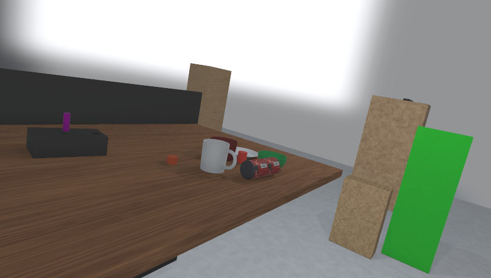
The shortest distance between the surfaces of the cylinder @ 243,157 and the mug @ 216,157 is 10.3 centimetres.
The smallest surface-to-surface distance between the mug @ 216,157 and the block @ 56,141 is 25.2 centimetres.
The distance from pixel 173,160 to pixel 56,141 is 28.4 centimetres.
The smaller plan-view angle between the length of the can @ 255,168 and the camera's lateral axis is 50 degrees.
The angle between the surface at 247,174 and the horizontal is 88 degrees.
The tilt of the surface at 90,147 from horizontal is 90 degrees.
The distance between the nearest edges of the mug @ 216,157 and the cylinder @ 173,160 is 6.5 centimetres.
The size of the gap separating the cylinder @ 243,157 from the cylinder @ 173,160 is 21.2 centimetres.
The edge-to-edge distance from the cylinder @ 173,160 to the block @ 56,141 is 15.8 centimetres.
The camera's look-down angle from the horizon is 10 degrees.
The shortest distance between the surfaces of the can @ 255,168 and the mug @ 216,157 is 1.9 centimetres.
